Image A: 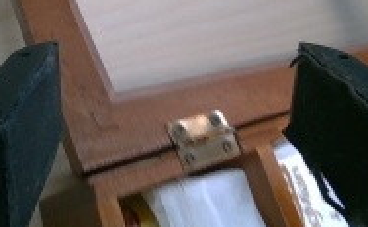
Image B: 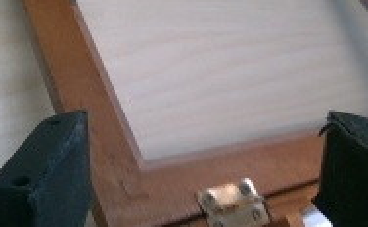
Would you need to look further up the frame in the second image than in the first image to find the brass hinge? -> no
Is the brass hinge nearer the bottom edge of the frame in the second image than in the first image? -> yes
